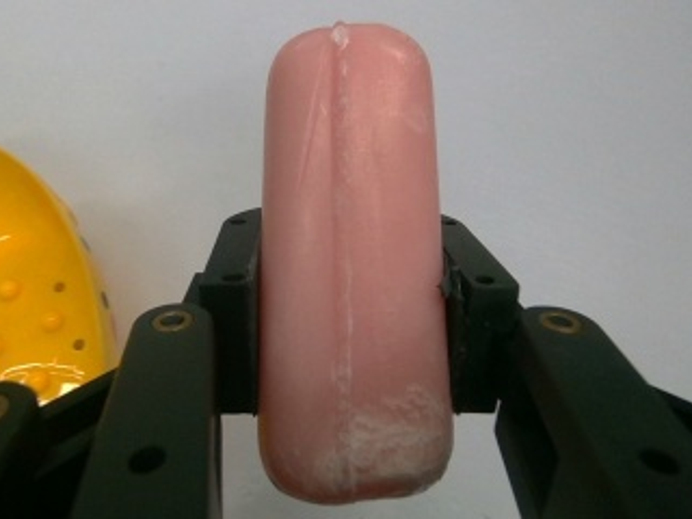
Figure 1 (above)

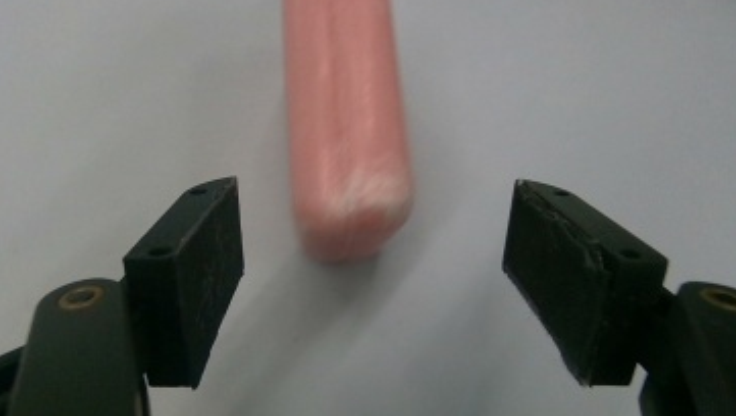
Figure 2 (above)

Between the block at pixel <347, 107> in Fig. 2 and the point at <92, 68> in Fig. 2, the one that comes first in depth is the block at pixel <347, 107> in Fig. 2.
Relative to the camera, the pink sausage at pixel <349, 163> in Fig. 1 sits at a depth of 6.8 centimeters.
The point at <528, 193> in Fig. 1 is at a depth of 23.8 centimeters.
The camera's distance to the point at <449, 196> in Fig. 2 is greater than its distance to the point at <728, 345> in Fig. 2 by 10.2 centimeters.
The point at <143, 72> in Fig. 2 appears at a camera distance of 16.1 centimeters.
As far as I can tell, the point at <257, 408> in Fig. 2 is 13.5 centimeters from the camera.
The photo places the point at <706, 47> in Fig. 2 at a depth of 19.5 centimeters.
